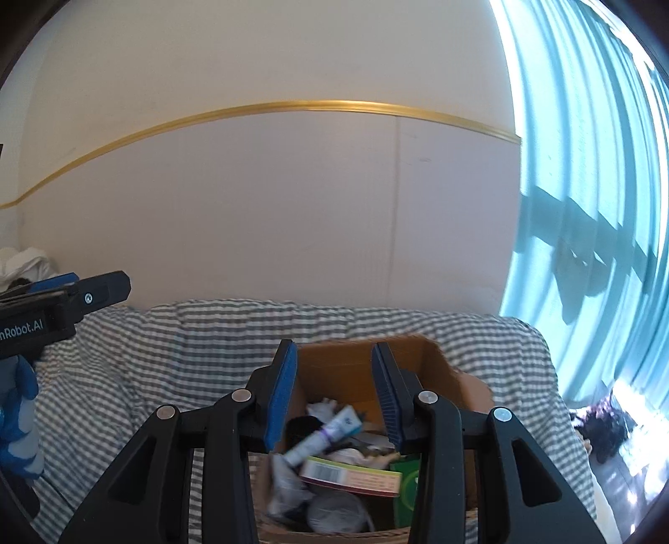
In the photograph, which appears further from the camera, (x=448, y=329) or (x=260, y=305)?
(x=260, y=305)

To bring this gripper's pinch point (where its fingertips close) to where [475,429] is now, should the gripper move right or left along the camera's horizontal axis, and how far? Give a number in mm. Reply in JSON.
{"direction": "right", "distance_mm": 40}

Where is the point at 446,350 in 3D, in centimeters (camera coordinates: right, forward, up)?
(20.4, 42.6, -12.8)

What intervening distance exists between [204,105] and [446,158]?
54.6 cm

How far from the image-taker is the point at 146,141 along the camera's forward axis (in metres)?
0.441

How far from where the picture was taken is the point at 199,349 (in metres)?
0.479

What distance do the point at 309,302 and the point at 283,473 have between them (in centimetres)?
40.3

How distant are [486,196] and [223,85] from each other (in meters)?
0.644

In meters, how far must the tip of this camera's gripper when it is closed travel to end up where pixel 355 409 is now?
0.345

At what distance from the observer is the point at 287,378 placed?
9.5cm

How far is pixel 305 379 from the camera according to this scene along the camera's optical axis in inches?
15.86

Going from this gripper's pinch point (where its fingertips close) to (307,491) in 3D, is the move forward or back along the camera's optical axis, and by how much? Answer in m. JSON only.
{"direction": "forward", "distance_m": 0.074}

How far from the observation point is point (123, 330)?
448mm

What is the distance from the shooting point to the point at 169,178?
47.9cm

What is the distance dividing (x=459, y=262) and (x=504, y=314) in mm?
303

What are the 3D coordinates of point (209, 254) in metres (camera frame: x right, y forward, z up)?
(-0.287, 0.543, 0.058)

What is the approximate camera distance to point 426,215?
0.512m

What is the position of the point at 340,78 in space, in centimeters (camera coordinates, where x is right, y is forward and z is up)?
(1.4, 41.4, 41.5)

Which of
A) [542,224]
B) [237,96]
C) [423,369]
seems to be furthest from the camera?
[542,224]

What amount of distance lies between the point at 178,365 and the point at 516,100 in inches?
41.84

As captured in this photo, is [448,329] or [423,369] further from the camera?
[448,329]

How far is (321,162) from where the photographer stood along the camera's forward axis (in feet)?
1.571

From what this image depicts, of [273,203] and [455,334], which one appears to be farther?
[273,203]

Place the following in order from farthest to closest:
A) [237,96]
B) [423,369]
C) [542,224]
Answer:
[542,224]
[237,96]
[423,369]

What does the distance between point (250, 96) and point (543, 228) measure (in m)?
0.847

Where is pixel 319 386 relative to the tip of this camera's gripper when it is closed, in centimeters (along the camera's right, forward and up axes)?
(-2.6, 28.1, -14.4)

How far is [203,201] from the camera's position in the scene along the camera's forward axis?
0.501 metres
